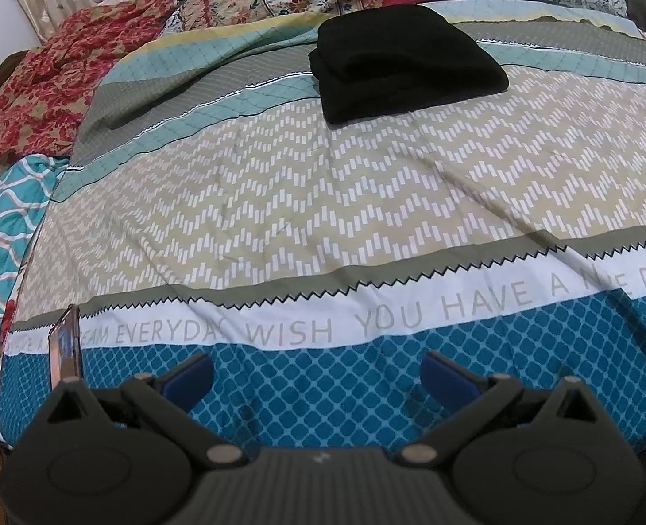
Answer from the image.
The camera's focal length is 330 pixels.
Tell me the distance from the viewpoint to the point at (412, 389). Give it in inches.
Approximately 7.3 inches.
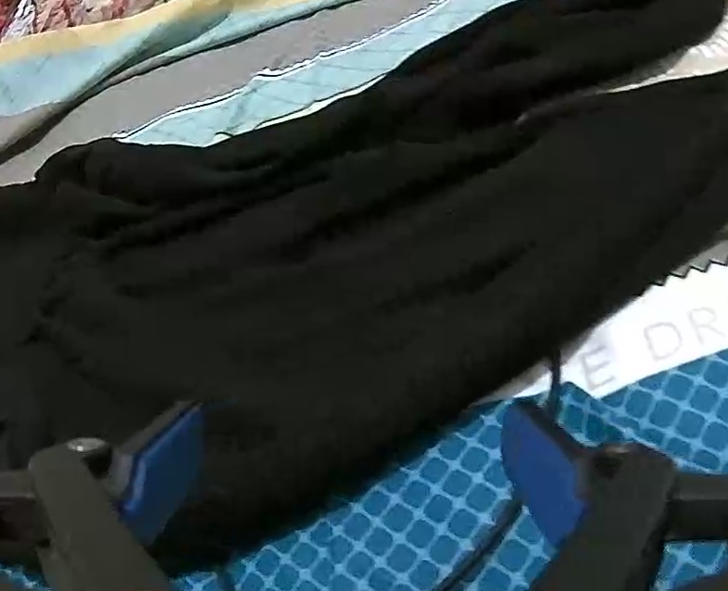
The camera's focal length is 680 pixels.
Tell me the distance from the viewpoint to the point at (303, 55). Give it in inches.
Approximately 23.2 inches.
